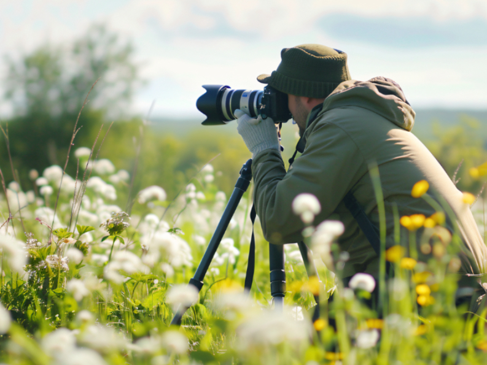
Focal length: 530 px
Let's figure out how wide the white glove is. 0.11 meters
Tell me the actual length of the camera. 0.29 meters
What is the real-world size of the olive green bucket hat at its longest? 0.27 meters
